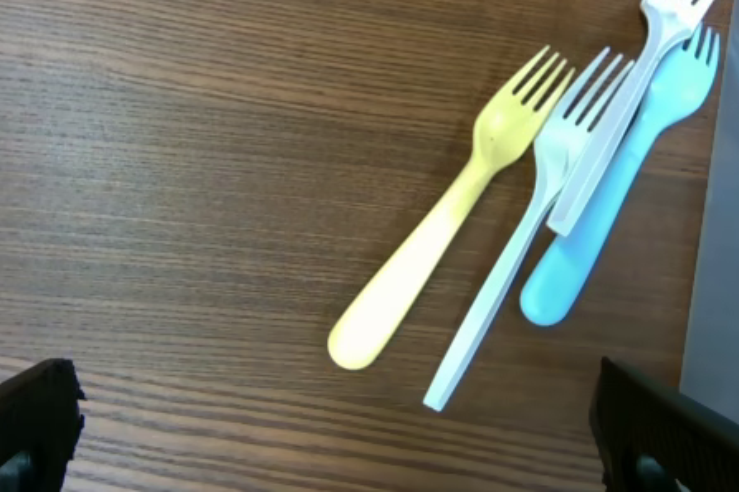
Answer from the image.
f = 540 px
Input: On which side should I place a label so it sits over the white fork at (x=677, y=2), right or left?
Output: right
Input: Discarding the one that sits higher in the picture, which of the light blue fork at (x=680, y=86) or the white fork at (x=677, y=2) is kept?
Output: the light blue fork
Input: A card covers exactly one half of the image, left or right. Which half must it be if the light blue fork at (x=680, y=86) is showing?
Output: left
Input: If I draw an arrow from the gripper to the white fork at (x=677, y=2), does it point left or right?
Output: right
